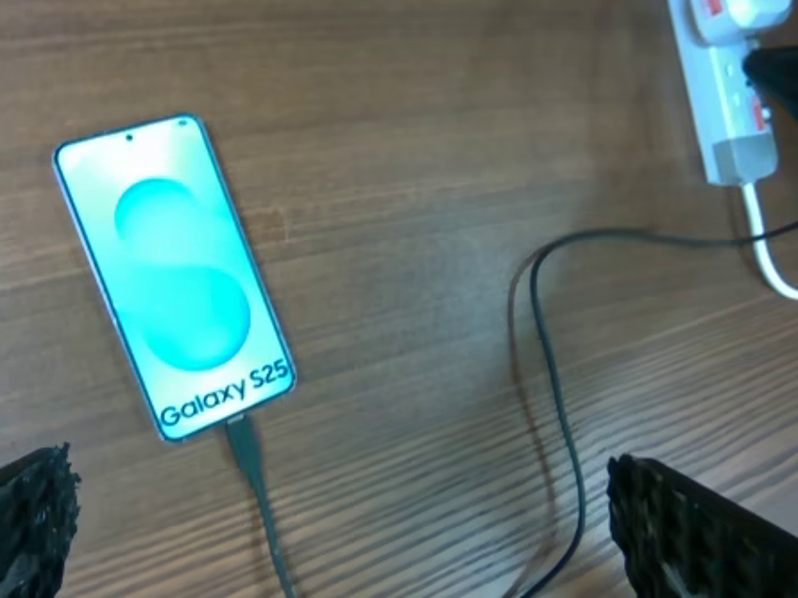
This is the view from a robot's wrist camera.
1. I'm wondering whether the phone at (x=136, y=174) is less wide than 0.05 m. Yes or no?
no
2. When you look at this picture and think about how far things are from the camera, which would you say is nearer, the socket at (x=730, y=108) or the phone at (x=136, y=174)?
phone
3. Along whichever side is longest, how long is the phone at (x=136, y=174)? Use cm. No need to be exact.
14
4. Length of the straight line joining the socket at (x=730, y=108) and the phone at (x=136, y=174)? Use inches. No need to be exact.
16
